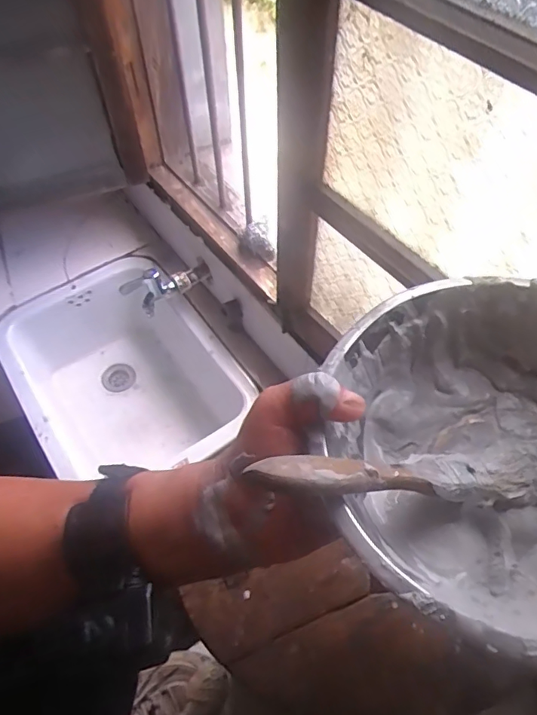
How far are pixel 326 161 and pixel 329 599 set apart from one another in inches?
16.62

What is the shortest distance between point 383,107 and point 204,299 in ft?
2.057

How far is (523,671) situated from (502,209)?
33.7cm

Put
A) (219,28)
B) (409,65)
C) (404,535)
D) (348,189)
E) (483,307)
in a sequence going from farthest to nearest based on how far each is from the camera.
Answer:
1. (219,28)
2. (348,189)
3. (409,65)
4. (483,307)
5. (404,535)

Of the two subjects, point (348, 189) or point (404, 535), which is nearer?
point (404, 535)

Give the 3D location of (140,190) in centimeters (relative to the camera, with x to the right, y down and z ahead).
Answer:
(-25.6, -33.6, 102.6)

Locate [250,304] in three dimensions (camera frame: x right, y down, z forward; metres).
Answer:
(-0.031, -0.096, 0.909)

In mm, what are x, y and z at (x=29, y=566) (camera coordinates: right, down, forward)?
(-130, 114, 275)

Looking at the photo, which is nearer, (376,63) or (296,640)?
(296,640)

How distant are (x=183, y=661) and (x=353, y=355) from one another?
1.754 ft

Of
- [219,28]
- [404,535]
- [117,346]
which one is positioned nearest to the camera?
[404,535]

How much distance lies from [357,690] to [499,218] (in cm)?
37.2

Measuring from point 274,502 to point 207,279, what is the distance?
2.523 ft

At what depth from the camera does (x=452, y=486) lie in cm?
25.1

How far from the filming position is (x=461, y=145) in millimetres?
401

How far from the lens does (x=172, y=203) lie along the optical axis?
3.180 feet

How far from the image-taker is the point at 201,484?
26.9cm

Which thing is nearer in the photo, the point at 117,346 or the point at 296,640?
the point at 296,640

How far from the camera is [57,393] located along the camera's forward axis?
105.2cm

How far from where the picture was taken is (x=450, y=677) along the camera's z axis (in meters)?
0.329

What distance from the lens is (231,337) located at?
3.287 ft

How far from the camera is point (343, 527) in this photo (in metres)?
0.228

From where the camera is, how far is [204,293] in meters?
1.012
